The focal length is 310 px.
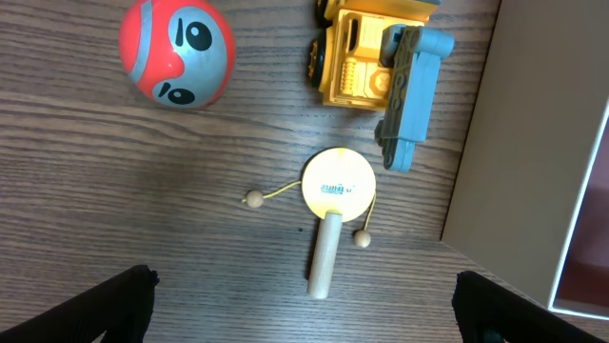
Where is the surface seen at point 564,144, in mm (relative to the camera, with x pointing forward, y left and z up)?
(149, -126, 14)

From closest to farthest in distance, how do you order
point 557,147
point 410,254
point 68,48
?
point 557,147 < point 68,48 < point 410,254

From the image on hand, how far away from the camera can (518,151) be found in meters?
0.176

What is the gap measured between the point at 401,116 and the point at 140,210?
173 mm

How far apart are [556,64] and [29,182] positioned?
12.37 inches

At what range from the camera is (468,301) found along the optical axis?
0.287 feet

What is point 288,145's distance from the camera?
0.210 metres

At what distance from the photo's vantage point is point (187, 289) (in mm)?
214

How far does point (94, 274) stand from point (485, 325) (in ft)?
0.751

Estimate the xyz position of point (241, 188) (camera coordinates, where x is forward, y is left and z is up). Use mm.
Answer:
(210, 44, -11)

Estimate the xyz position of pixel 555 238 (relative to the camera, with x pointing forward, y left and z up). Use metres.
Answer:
(0.144, -0.117, -0.031)

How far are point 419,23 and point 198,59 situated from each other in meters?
0.113

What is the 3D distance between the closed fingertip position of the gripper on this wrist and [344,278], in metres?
0.143

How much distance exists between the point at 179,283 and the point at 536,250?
0.215m

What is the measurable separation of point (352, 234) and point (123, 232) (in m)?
0.157

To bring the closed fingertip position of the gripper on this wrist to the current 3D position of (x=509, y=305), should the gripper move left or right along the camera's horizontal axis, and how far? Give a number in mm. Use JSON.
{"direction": "right", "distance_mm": 48}

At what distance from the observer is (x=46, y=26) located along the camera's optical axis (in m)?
0.184

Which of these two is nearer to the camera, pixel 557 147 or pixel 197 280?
pixel 557 147

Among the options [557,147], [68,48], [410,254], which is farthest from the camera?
[410,254]

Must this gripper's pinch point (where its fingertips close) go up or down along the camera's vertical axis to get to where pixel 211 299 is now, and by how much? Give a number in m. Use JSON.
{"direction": "down", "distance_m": 0.056}

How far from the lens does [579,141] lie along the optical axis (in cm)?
14.2

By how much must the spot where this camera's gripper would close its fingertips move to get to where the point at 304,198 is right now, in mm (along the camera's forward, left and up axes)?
(112, 0, 16)

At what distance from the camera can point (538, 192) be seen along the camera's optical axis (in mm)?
158

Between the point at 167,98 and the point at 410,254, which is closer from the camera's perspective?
the point at 167,98

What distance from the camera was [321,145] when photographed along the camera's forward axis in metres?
0.213

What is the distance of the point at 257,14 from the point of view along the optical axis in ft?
0.648
